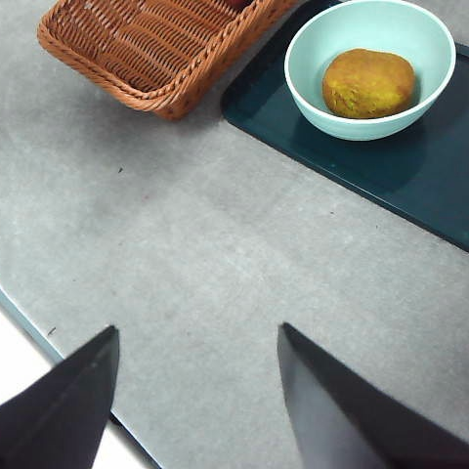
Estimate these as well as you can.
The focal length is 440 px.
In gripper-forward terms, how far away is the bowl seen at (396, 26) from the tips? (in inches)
11.4 in.

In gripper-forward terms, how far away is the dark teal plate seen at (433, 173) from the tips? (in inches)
9.0 in.

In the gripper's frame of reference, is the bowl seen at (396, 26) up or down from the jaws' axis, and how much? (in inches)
Up: 3.9 in.

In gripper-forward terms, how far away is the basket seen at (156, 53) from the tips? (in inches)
15.1 in.

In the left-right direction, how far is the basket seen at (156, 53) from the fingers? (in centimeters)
Left: 4.0 cm.

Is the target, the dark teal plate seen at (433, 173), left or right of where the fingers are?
Right.

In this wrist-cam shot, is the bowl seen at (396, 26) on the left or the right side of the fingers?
Right.

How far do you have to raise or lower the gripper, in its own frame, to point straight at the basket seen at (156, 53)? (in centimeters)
Up: 8.0 cm.

